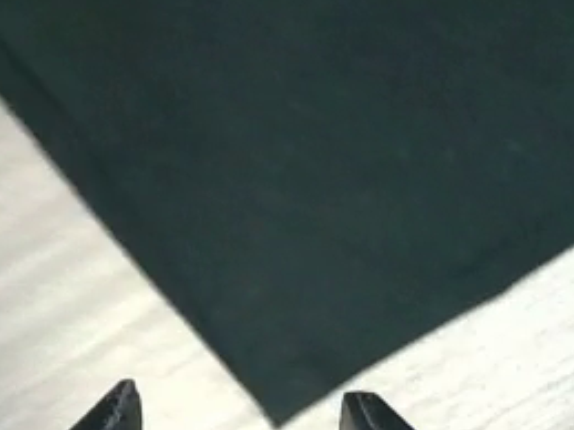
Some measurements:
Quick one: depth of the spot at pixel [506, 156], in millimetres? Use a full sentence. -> The z-distance from the camera to the spot at pixel [506, 156] is 255 millimetres.
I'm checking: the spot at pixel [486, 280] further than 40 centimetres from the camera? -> No.
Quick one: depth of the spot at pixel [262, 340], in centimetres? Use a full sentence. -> The spot at pixel [262, 340] has a depth from the camera of 26.3 centimetres.
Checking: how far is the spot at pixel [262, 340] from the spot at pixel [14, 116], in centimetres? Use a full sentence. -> A straight line from the spot at pixel [262, 340] to the spot at pixel [14, 116] would be 9.6 centimetres long.
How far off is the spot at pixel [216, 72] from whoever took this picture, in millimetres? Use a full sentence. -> The spot at pixel [216, 72] is at a depth of 239 millimetres.
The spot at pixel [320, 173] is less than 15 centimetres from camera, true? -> No.
